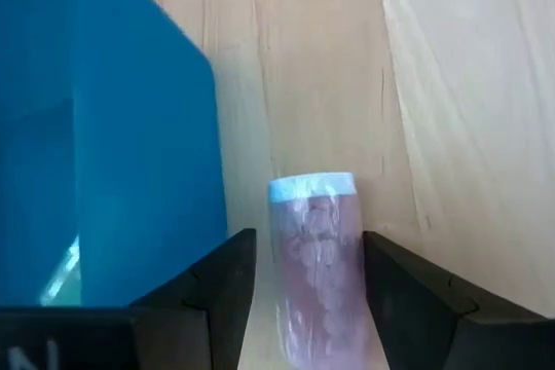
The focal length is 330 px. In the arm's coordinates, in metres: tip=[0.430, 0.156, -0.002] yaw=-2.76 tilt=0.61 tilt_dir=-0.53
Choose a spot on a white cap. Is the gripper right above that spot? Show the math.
White cap: pixel (325, 184)
Where the gripper would land: (310, 246)
Gap right in the picture ≈ 0.009 m
Gap up in the picture ≈ 0.018 m
Picture right, in the arm's axes = (cos(yaw), sin(yaw)) = (cos(-2.76), sin(-2.76)) = (-0.928, -0.372)
Picture up, in the arm's axes = (-sin(yaw), cos(yaw)) = (0.372, -0.928)
Move = gap right * picture right + gap up * picture up = 0.009 * (-0.928, -0.372) + 0.018 * (0.372, -0.928) = (-0.002, -0.020) m
New position = tip + move = (0.430, 0.156) + (-0.002, -0.020) = (0.428, 0.136) m
Length of the move = sqrt((-0.002)^2 + (-0.020)^2) = 0.02010 m
Lined up (within 0.02 m)? 0.02010 >= 0.02, so no
